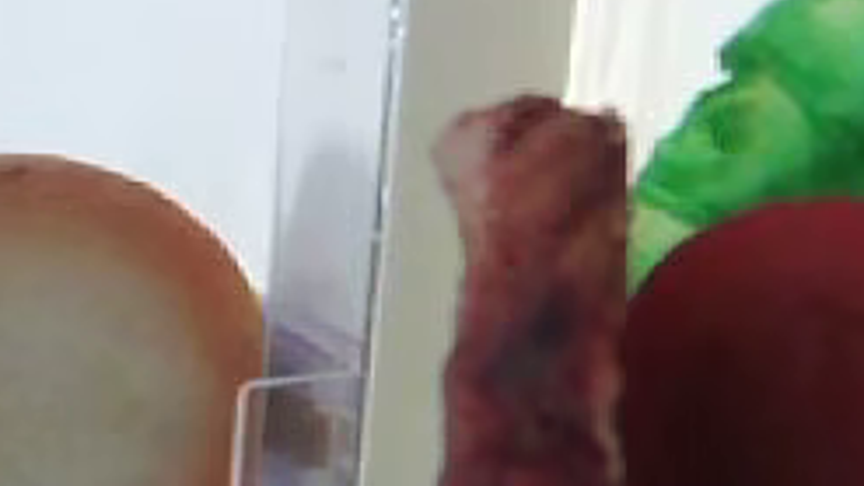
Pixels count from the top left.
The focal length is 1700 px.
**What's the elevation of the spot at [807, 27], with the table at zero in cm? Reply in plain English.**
It's 2.5 centimetres up.

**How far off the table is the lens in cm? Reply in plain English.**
The camera is at 15.9 centimetres.

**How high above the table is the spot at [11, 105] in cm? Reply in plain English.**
It's 0.0 centimetres up.

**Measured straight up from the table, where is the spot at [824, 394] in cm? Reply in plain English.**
Its height is 3.6 centimetres.

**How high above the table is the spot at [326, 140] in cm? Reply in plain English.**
It's 2.5 centimetres up.

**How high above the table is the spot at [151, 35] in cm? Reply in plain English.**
It's 0.0 centimetres up.

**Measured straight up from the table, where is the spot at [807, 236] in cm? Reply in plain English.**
It's 3.6 centimetres up.

